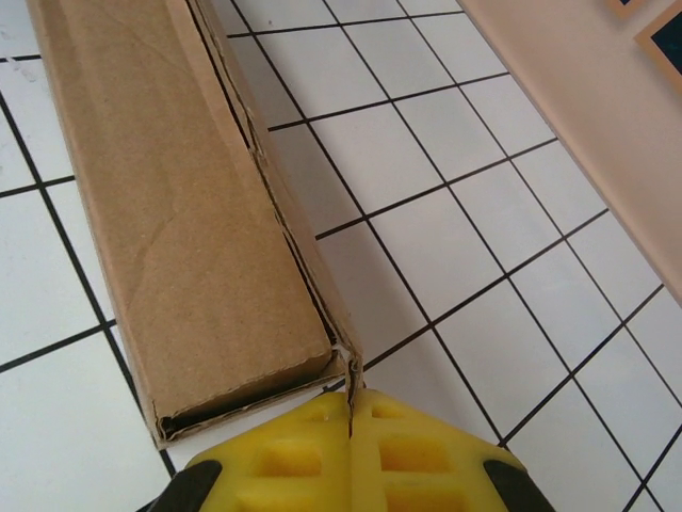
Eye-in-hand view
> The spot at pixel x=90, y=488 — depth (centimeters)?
21 cm
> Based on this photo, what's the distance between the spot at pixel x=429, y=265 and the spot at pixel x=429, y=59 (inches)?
10 in
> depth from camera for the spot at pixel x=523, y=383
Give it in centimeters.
34 cm
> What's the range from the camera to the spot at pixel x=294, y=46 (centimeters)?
39 cm
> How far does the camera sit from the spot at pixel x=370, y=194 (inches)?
14 in
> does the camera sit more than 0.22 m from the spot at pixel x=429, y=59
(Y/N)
Y
